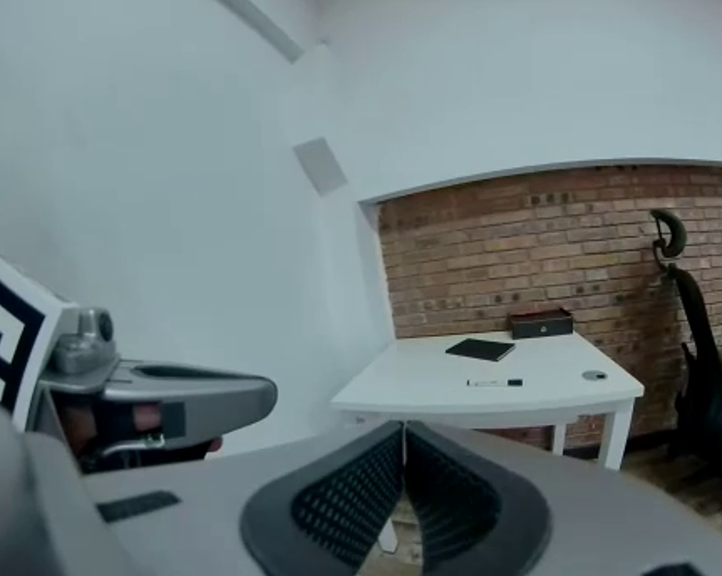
For this image, determine the depth of the spot at (x=563, y=108). Report lengths in millimeters. Approx. 690 millimeters
Which has the larger depth value, the spot at (x=459, y=153) or the spot at (x=417, y=235)? The spot at (x=417, y=235)
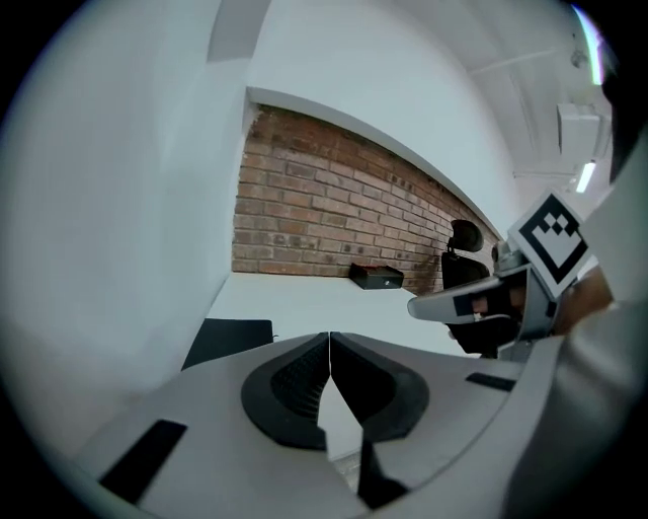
For this image, determine the depth of the spot at (x=244, y=276). Report lengths in millimeters. Approx. 553 millimeters
Which has the larger depth value, the spot at (x=191, y=190) or the spot at (x=256, y=301)? The spot at (x=256, y=301)
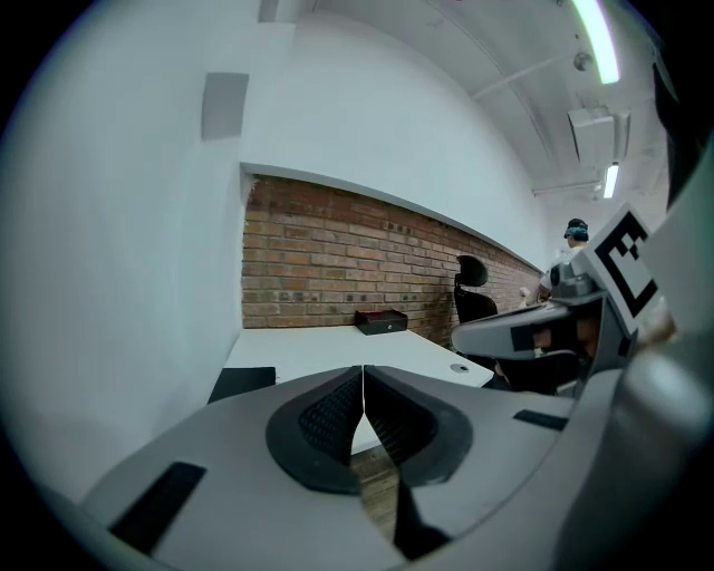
For this image, determine the depth of the spot at (x=463, y=202). Report lengths in millimeters. Approx. 1001 millimeters
Which has the larger depth value, the spot at (x=219, y=277) or the spot at (x=329, y=209)? The spot at (x=329, y=209)
